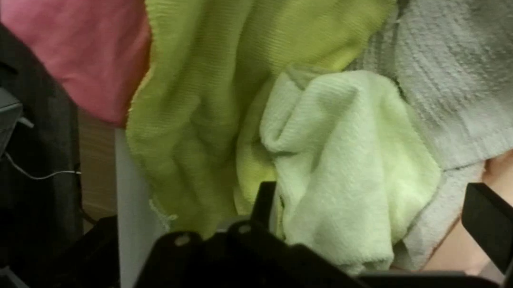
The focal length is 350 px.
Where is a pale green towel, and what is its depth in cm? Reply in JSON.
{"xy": [351, 164], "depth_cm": 18.4}
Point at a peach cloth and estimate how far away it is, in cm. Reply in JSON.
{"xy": [462, 251], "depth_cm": 18.9}
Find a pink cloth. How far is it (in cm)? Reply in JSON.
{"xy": [90, 44], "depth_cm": 18.6}
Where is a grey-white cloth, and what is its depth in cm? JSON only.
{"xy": [485, 68], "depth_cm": 19.2}
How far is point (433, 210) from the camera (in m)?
0.200
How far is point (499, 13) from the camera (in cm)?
17.7
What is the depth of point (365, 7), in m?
0.197
